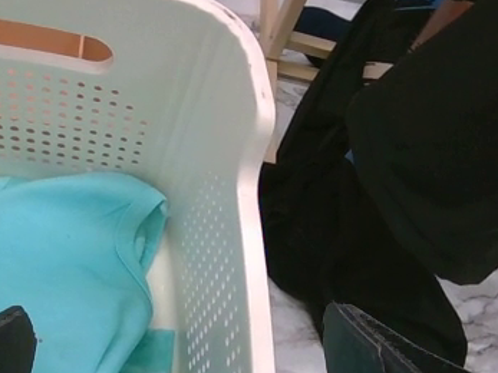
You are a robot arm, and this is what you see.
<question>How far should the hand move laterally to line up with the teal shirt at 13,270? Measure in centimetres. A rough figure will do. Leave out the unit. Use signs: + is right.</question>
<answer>-11</answer>
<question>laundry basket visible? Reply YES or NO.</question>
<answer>YES</answer>
